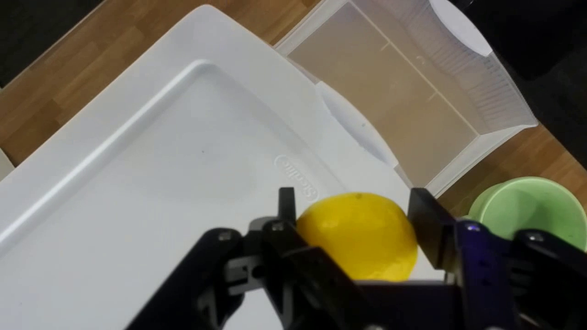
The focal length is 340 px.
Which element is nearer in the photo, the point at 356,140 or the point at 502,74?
the point at 356,140

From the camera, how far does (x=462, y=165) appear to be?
35.4cm

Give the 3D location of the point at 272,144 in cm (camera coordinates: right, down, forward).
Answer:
(-1.5, -1.5, 23.2)

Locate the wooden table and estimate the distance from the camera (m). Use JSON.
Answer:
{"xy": [542, 154], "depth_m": 0.540}

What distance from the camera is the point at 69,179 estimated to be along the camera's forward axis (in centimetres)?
22.8

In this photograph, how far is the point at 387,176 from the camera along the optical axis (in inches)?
8.95

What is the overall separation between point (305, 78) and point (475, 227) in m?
0.147

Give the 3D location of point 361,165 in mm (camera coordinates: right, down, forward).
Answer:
(46, -1, 228)

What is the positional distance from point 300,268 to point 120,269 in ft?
0.615

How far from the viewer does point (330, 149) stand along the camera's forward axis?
0.229 meters

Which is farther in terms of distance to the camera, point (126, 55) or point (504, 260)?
point (126, 55)

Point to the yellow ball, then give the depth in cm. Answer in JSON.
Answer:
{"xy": [362, 242], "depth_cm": 14.7}

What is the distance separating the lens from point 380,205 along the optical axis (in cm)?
15.7

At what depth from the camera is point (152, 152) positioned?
232 millimetres

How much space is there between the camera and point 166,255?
23.1cm

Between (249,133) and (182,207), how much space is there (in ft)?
0.226

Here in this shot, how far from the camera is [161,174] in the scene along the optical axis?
0.761 ft

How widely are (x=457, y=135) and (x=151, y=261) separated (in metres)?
0.355

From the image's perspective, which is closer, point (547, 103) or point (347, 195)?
point (347, 195)
